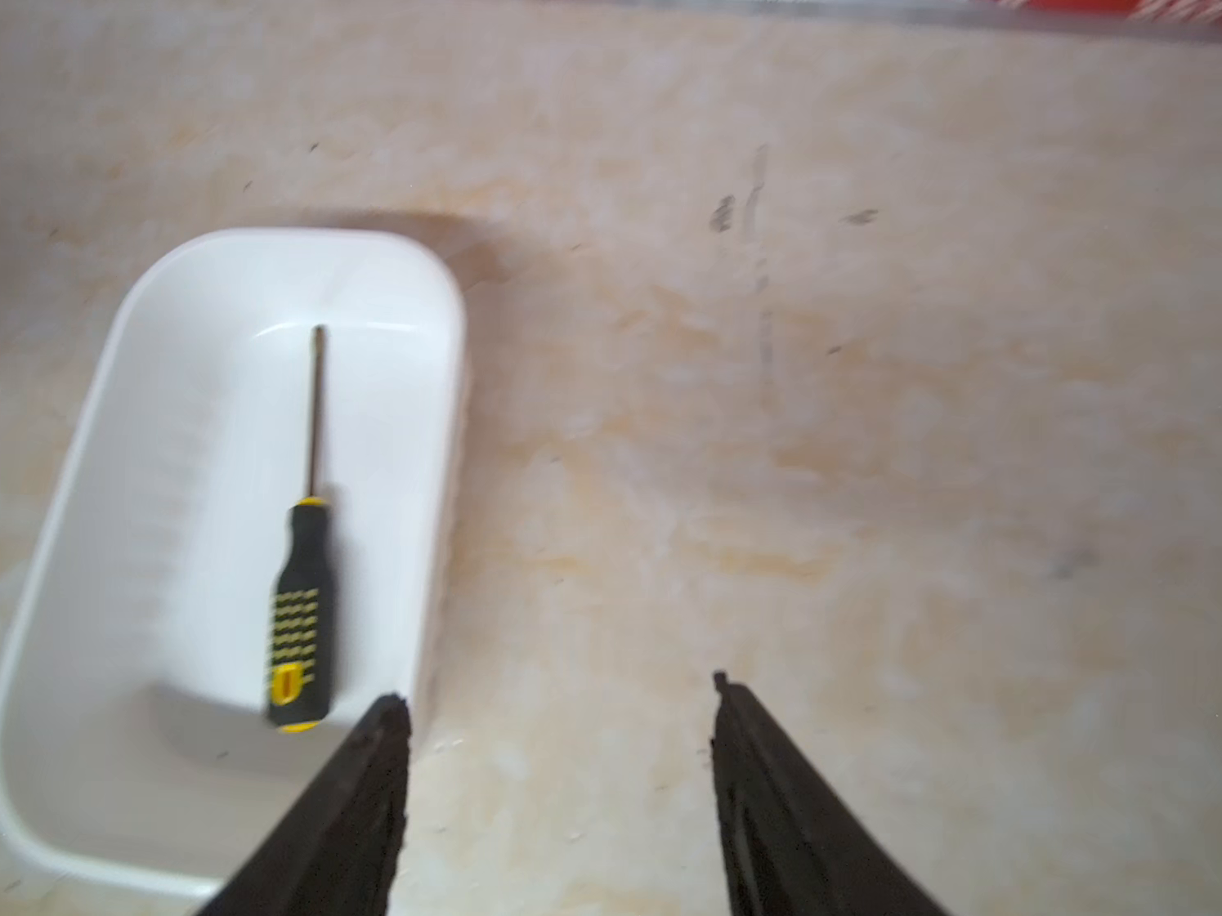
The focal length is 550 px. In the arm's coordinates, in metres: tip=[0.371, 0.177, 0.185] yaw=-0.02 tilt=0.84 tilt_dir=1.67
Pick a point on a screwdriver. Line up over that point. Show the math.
Screwdriver: at (302, 606)
Where the gripper would land: (594, 692)
Gap right in the image ≈ -0.133 m
Gap up in the image ≈ 0.032 m
Image right, in the arm's axes = (cos(yaw), sin(yaw)) = (cos(-0.02), sin(-0.02)) = (1.000, -0.020)
Image up, in the arm's axes = (-sin(yaw), cos(yaw)) = (0.020, 1.000)
Move = gap right * image right + gap up * image up = -0.133 * (1.000, -0.020) + 0.032 * (0.020, 1.000) = (-0.132, 0.035) m
New position = tip + move = (0.371, 0.177) + (-0.132, 0.035) = (0.239, 0.212) m
Distance to move = sqrt((-0.132)^2 + 0.035^2) = 0.137 m
Lined up before the move (within 0.02 m)? 0.137 >= 0.02, so no
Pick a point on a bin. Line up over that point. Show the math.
Bin: at (105, 539)
Where the gripper would land: (594, 692)
Gap right in the image ≈ -0.210 m
Gap up in the image ≈ 0.056 m
Image right, in the arm's axes = (cos(yaw), sin(yaw)) = (cos(-0.02), sin(-0.02)) = (1.000, -0.020)
Image up, in the arm's axes = (-sin(yaw), cos(yaw)) = (0.020, 1.000)
Move = gap right * image right + gap up * image up = -0.210 * (1.000, -0.020) + 0.056 * (0.020, 1.000) = (-0.209, 0.060) m
New position = tip + move = (0.371, 0.177) + (-0.209, 0.060) = (0.162, 0.237) m
Distance to move = sqrt((-0.209)^2 + 0.060^2) = 0.217 m
Lined up before the move (within 0.02 m)? 0.217 >= 0.02, so no
